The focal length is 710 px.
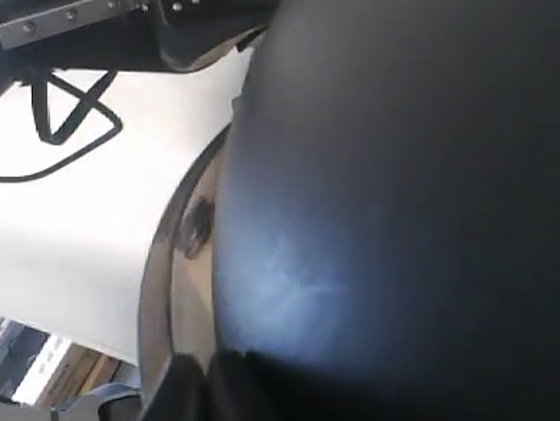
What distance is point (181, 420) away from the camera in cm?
9.1

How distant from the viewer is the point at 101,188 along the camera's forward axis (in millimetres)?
559

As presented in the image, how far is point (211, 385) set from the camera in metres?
0.103

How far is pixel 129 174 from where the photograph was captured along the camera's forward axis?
22.02 inches
